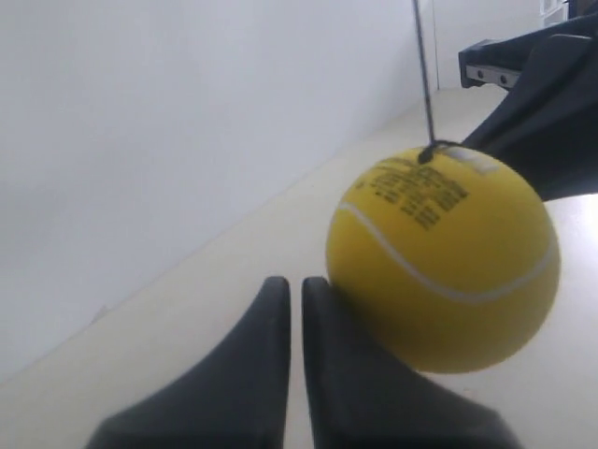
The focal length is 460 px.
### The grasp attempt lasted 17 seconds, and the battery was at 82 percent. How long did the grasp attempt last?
The grasp attempt lasted 17 seconds.

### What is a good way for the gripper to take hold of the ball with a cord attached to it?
Grip its sides, avoiding the cord

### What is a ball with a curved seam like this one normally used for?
Playing tennis

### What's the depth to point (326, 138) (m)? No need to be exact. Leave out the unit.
0.76

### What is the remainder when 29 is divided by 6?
The remainder is 5.

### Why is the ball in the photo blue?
The ball is not blue; it is yellow.

